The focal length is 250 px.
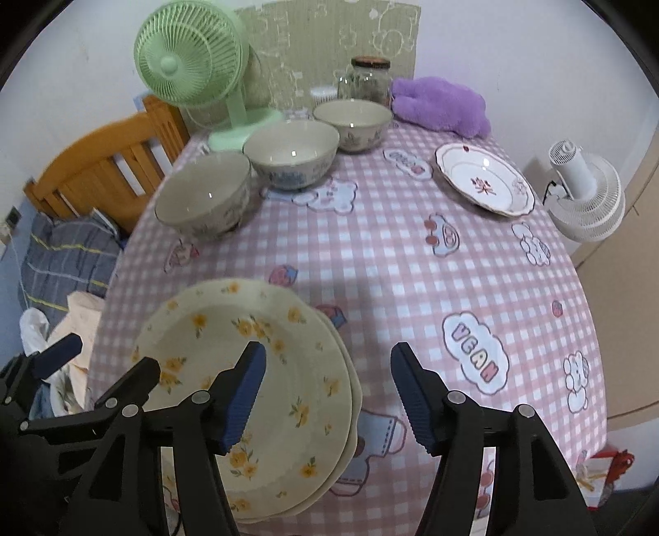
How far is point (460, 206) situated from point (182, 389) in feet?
1.303

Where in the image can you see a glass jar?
(369, 81)

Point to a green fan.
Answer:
[193, 58]

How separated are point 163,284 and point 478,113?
633 millimetres

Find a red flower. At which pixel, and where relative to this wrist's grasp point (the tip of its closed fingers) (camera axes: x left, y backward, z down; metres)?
[482, 185], offset (-0.245, -0.197, -0.191)

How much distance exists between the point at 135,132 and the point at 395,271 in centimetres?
70.1

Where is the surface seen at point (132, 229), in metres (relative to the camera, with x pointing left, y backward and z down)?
(0.759, -0.756, -0.207)

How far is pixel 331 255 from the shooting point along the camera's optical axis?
274 millimetres

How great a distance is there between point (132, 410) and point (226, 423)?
37 millimetres

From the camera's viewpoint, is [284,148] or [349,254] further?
[284,148]

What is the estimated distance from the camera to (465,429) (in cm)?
5.7

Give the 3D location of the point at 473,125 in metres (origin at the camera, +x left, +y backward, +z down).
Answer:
(-0.302, -0.385, -0.323)

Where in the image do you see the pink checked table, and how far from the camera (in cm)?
(391, 256), 27.1 cm

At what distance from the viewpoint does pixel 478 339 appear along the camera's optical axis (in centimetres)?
22.0

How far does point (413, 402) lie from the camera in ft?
0.273

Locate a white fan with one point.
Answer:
[585, 198]

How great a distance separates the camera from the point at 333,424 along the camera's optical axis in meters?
0.155

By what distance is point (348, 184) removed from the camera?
0.333 metres

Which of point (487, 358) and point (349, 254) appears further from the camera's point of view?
point (349, 254)

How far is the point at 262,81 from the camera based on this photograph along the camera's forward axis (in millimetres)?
411

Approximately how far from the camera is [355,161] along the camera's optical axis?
361 mm

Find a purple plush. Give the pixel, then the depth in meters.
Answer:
(441, 105), 0.373 meters

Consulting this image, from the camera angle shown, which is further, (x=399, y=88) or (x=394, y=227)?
(x=399, y=88)
